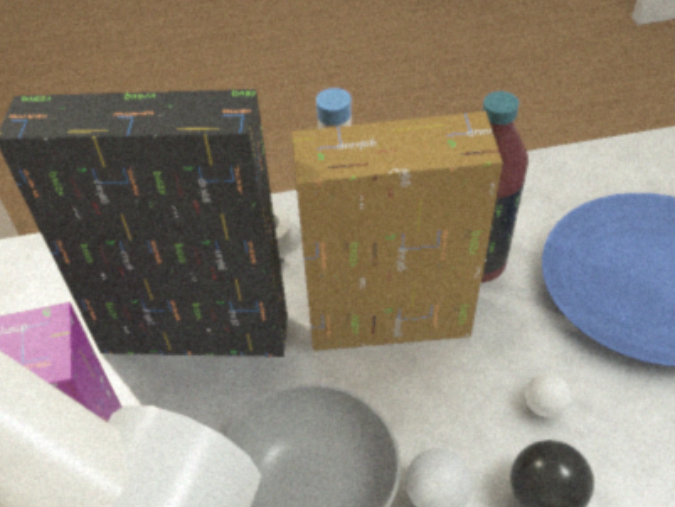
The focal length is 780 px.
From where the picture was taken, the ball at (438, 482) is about 63.9 cm away.
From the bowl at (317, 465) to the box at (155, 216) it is 26.9 cm.
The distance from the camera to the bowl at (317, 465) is 70.4 cm.
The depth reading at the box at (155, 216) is 63.5 cm.
